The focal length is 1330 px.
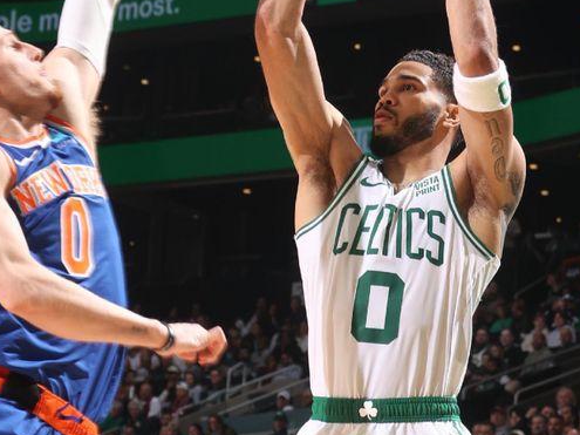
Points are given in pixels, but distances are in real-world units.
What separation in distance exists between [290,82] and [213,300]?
61.6 feet

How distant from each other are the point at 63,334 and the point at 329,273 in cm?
152

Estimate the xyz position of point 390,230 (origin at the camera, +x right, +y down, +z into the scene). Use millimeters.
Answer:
(345, 44, 4588)

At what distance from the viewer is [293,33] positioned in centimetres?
469

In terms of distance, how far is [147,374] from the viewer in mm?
19456

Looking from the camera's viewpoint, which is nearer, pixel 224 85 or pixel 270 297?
pixel 270 297

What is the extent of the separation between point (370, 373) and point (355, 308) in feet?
0.75

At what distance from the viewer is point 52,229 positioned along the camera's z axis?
3.53 meters

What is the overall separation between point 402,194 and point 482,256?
35 cm

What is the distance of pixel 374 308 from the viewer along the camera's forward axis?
450 cm

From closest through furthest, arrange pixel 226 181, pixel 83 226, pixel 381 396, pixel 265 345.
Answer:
pixel 83 226 → pixel 381 396 → pixel 265 345 → pixel 226 181

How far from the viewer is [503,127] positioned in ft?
14.9

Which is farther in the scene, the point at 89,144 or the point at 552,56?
the point at 552,56

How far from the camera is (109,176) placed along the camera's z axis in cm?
2427

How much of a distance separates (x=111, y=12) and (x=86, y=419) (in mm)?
1556

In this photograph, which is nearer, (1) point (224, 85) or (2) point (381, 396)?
(2) point (381, 396)

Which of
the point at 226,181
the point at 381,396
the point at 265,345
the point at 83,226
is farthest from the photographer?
the point at 226,181

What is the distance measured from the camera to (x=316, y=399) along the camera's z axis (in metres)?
4.55

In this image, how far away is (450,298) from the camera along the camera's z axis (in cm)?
450

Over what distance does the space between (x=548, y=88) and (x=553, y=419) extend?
35.3 ft

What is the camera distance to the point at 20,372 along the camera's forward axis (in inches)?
133

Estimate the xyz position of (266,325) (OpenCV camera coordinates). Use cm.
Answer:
(-36, 164, 2035)

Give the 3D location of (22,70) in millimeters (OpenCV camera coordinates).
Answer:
(-749, -411, 3720)
